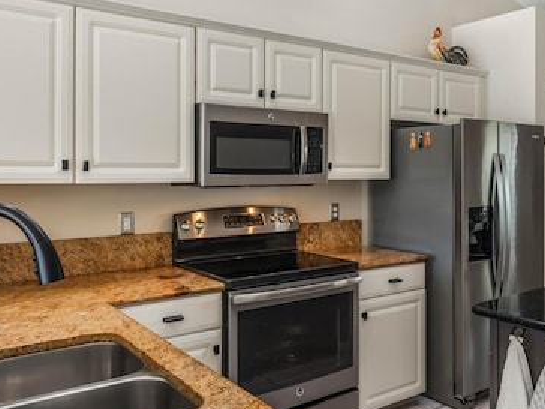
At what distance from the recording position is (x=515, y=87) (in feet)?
12.1

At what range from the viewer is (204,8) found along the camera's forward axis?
3.16m

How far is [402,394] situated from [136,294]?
1682mm

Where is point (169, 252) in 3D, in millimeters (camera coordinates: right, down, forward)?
(-531, 249, 3088)

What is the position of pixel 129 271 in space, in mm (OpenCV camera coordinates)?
(-691, 327, 2906)

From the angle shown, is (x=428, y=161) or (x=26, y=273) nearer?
(x=26, y=273)

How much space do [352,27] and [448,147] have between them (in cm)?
113

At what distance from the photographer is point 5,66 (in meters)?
2.34

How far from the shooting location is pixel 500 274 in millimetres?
3248

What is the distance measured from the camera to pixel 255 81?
2922 mm

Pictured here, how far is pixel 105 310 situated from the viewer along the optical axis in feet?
6.59

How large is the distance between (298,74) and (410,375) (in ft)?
6.07

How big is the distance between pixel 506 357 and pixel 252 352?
3.76ft

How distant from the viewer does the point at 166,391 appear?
4.42 feet

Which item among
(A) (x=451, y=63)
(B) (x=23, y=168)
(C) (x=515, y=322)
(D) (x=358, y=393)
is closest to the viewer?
(C) (x=515, y=322)

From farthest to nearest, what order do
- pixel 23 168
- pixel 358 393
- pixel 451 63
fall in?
pixel 451 63 > pixel 358 393 > pixel 23 168

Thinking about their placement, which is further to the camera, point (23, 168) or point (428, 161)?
point (428, 161)

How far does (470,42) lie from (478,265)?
1.82 metres

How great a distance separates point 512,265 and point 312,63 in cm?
173

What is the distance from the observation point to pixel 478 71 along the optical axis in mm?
3814

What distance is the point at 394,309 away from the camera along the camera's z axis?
3.16 meters

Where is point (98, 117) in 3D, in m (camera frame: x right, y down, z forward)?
(-0.75, -0.38, 2.54)

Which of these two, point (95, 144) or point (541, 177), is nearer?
point (95, 144)
